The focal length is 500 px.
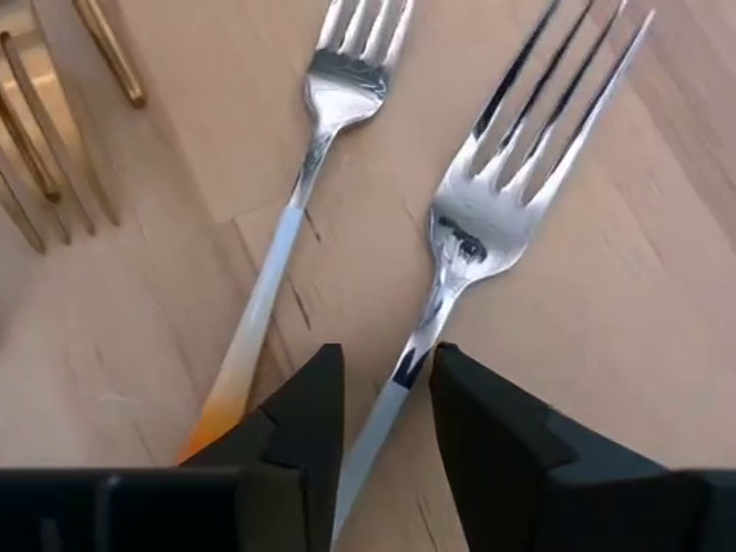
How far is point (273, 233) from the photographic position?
11.4cm

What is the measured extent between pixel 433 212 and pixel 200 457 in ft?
0.255

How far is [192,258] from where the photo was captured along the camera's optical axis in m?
0.112

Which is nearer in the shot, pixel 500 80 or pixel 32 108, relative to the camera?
pixel 32 108

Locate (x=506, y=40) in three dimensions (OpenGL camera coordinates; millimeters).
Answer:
(35, 60, -129)

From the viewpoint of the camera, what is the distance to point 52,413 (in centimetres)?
10.3

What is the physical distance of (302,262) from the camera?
0.373 ft

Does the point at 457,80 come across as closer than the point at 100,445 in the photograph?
No

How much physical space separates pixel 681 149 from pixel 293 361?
0.108 meters

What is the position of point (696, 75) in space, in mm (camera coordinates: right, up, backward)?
(84, 51, -130)

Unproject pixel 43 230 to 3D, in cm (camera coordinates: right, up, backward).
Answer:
(-7.5, 1.0, -11.1)

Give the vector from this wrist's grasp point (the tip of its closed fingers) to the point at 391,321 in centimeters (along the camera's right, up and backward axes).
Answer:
(-0.1, 0.9, -0.3)

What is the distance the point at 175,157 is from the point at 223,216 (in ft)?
0.063

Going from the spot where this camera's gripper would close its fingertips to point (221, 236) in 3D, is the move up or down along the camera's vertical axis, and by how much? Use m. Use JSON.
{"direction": "up", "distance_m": 0.028}

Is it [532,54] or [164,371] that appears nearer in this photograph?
[164,371]

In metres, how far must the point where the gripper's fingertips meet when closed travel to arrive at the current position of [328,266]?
0.026

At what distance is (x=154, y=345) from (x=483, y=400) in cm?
7.1

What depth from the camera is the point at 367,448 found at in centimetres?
10.6

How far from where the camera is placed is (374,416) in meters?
0.108

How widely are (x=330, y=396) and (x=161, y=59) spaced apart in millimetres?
95

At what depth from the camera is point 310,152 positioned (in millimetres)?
119

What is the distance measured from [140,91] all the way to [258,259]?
0.051 meters

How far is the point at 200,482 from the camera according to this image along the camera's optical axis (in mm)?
34

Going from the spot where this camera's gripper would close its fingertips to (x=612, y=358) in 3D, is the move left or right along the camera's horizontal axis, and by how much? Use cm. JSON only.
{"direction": "right", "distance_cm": 4.9}

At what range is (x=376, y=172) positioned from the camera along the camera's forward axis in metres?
0.119
